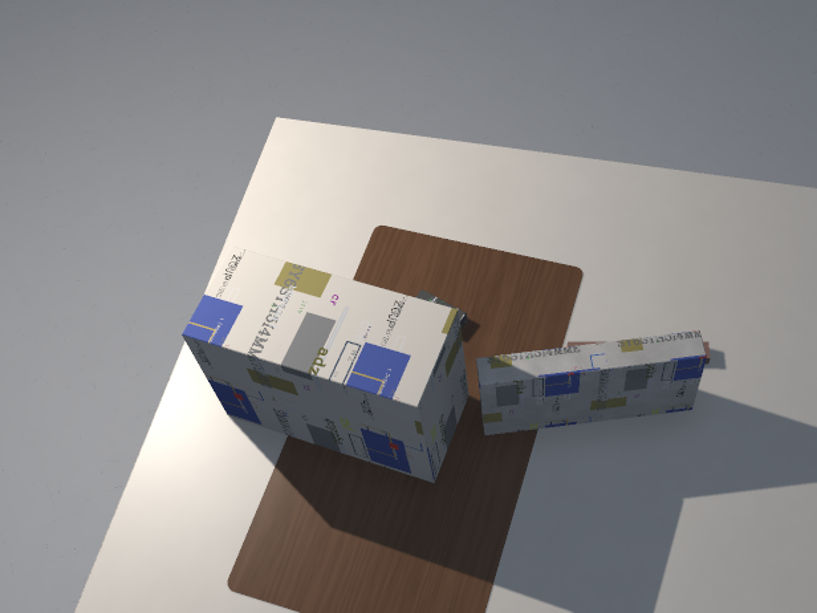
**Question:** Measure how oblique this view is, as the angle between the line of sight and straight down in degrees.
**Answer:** 32°.

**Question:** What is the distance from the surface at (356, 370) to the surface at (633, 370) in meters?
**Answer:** 0.27 m.

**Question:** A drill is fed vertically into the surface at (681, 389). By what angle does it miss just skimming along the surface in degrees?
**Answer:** 0°.

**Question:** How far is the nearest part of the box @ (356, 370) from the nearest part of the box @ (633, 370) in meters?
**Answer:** 0.02 m.

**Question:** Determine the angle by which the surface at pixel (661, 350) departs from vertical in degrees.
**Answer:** 90°.

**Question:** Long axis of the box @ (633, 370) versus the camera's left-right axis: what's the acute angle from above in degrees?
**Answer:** 5°.

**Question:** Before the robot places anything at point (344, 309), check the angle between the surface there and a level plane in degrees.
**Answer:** 0°.

